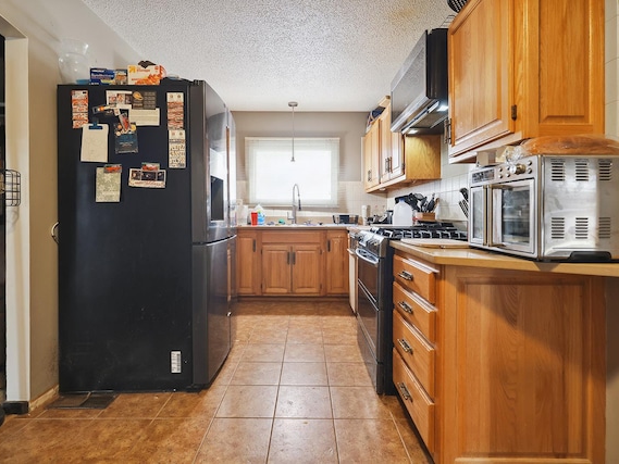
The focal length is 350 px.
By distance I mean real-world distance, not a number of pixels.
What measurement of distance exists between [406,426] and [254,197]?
11.3 feet

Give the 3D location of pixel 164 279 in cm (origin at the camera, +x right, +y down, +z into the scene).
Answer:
(-82, 27, 195)

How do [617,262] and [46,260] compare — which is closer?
[617,262]

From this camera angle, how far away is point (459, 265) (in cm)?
126

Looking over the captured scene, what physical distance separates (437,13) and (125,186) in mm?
2321

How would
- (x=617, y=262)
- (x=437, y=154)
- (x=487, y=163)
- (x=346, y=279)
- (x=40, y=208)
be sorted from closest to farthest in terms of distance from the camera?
(x=617, y=262) → (x=487, y=163) → (x=40, y=208) → (x=437, y=154) → (x=346, y=279)

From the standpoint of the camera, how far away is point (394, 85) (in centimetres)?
251

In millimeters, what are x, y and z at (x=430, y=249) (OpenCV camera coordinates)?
(498, 72, 1445)

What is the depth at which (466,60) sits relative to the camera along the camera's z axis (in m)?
1.67

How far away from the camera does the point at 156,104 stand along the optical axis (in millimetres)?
1923

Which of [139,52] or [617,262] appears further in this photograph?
[139,52]

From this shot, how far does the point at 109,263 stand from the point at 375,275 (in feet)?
4.94

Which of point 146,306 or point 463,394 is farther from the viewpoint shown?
point 146,306

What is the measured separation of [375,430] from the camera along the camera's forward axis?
1627 millimetres

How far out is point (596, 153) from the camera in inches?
43.2

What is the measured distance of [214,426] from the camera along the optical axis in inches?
65.0

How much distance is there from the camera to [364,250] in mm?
2301

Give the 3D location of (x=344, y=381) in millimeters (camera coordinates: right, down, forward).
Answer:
(210, 910, 2114)

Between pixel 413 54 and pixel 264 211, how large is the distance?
2.92 m

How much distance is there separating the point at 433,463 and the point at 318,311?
2367 millimetres

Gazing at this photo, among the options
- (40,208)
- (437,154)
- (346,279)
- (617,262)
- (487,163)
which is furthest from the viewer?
(346,279)

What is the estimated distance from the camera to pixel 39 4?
6.03 feet

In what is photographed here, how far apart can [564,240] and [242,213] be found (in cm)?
377
